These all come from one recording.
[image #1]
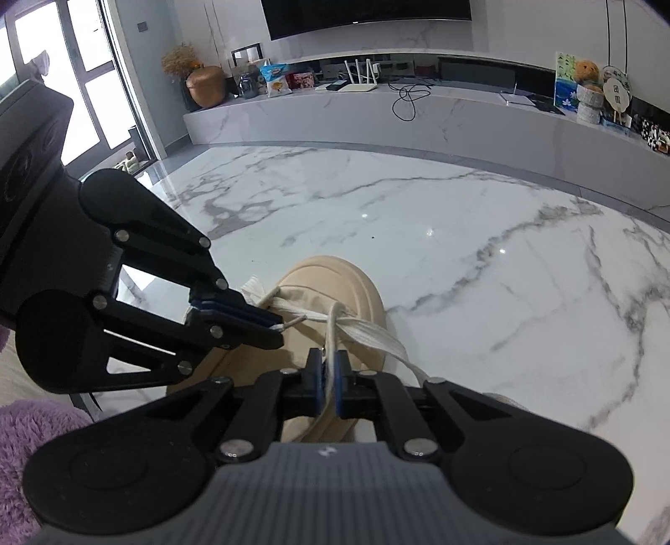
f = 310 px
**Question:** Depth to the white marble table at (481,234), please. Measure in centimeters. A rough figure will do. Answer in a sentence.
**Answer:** The camera is separated from the white marble table at (481,234) by 34 cm.

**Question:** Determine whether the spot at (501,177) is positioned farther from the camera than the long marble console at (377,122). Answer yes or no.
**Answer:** No.

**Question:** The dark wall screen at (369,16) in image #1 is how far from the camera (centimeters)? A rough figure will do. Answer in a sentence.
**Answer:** The dark wall screen at (369,16) in image #1 lies at roughly 118 cm from the camera.

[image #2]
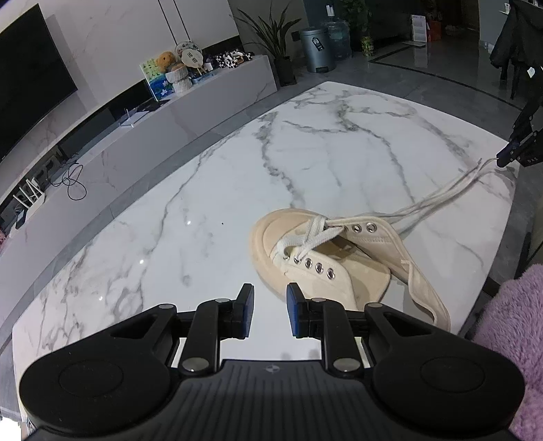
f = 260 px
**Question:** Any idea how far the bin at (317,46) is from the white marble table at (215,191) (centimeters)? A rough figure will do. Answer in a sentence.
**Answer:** Taking depth into account, the bin at (317,46) and the white marble table at (215,191) are 197 cm apart.

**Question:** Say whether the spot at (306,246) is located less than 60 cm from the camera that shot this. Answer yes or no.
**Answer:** Yes.

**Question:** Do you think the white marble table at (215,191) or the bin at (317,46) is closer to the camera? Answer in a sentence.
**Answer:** Of the white marble table at (215,191) and the bin at (317,46), the one in front from the camera's view is the white marble table.

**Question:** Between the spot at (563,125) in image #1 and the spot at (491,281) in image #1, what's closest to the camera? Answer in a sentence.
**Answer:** Comparing the spot at (563,125) in image #1 with the spot at (491,281) in image #1, the nearer to the camera is the spot at (491,281) in image #1.

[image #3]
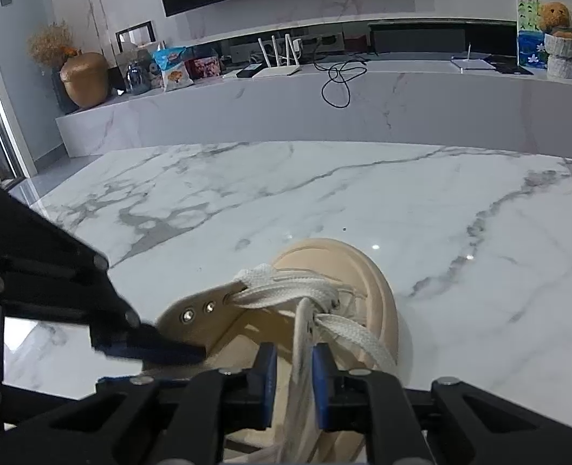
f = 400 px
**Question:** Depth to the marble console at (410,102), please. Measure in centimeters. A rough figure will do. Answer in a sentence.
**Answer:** The marble console at (410,102) lies at roughly 147 cm from the camera.

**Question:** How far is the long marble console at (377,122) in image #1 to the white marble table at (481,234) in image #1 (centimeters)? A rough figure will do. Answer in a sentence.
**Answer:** The real-world distance between the long marble console at (377,122) in image #1 and the white marble table at (481,234) in image #1 is approximately 138 cm.

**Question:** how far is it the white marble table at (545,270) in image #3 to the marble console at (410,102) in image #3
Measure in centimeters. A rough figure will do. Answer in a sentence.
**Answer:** The estimated distance from the marble console at (410,102) in image #3 to the white marble table at (545,270) in image #3 is 131 cm.

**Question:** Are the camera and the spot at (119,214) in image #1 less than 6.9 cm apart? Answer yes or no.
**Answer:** No.

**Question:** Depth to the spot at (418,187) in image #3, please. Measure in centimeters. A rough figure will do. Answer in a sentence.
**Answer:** The camera sees the spot at (418,187) in image #3 at a depth of 46 cm.

